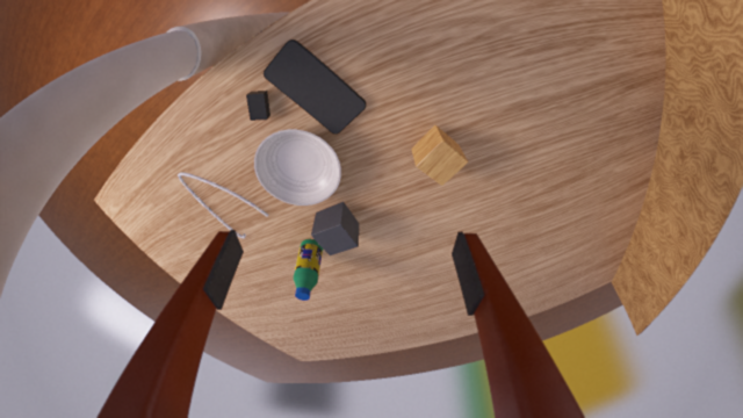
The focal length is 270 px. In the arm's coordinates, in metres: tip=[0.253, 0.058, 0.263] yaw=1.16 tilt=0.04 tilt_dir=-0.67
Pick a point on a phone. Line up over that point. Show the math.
Phone: at (314, 87)
Going straight down, the gripper lands at: (363, 73)
Error right in the picture ≈ -0.071 m
Error up in the picture ≈ -0.019 m
Picture right, in the arm's axes = (cos(yaw), sin(yaw)) = (cos(1.16), sin(1.16)) = (0.399, 0.917)
Picture up, in the arm's axes = (-sin(yaw), cos(yaw)) = (-0.917, 0.399)
Move = error right * picture right + error up * picture up = -0.071 * (0.399, 0.917) + (-0.019) * (-0.917, 0.399) = (-0.011, -0.073) m
Target = tip + move = (0.253, 0.058) + (-0.011, -0.073) = (0.242, -0.015) m
Length of the move = sqrt((-0.011)^2 + (-0.073)^2) = 0.074 m
Lined up before moving (within 0.02 m)? 0.074 >= 0.02, so no
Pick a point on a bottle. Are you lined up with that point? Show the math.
Bottle: at (307, 268)
Going straight down, the gripper lands at: (363, 73)
Error right in the picture ≈ -0.111 m
Error up in the picture ≈ -0.344 m
Picture right, in the arm's axes = (cos(yaw), sin(yaw)) = (cos(1.16), sin(1.16)) = (0.399, 0.917)
Picture up, in the arm's axes = (-sin(yaw), cos(yaw)) = (-0.917, 0.399)
Move = error right * picture right + error up * picture up = -0.111 * (0.399, 0.917) + (-0.344) * (-0.917, 0.399) = (0.271, -0.239) m
Target = tip + move = (0.253, 0.058) + (0.271, -0.239) = (0.524, -0.181) m
Length of the move = sqrt(0.271^2 + (-0.239)^2) = 0.361 m
Lined up (within 0.02 m)? 0.361 >= 0.02, so no
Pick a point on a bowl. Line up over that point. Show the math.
Bowl: at (297, 167)
Going straight down, the gripper lands at: (363, 73)
Error right in the picture ≈ -0.114 m
Error up in the picture ≈ -0.161 m
Picture right, in the arm's axes = (cos(yaw), sin(yaw)) = (cos(1.16), sin(1.16)) = (0.399, 0.917)
Picture up, in the arm's axes = (-sin(yaw), cos(yaw)) = (-0.917, 0.399)
Move = error right * picture right + error up * picture up = -0.114 * (0.399, 0.917) + (-0.161) * (-0.917, 0.399) = (0.102, -0.169) m
Target = tip + move = (0.253, 0.058) + (0.102, -0.169) = (0.355, -0.111) m
Length of the move = sqrt(0.102^2 + (-0.169)^2) = 0.197 m
Lined up before moving (within 0.02 m)? 0.197 >= 0.02, so no
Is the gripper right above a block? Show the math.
Block: at (438, 156)
Going straight down, the gripper lands at: (363, 73)
Error right in the picture ≈ 0.110 m
Error up in the picture ≈ -0.104 m
Picture right, in the arm's axes = (cos(yaw), sin(yaw)) = (cos(1.16), sin(1.16)) = (0.399, 0.917)
Picture up, in the arm's axes = (-sin(yaw), cos(yaw)) = (-0.917, 0.399)
Move = error right * picture right + error up * picture up = 0.110 * (0.399, 0.917) + (-0.104) * (-0.917, 0.399) = (0.139, 0.059) m
Target = tip + move = (0.253, 0.058) + (0.139, 0.059) = (0.392, 0.117) m
Length of the move = sqrt(0.139^2 + 0.059^2) = 0.151 m
Lined up (within 0.02 m)? 0.151 >= 0.02, so no
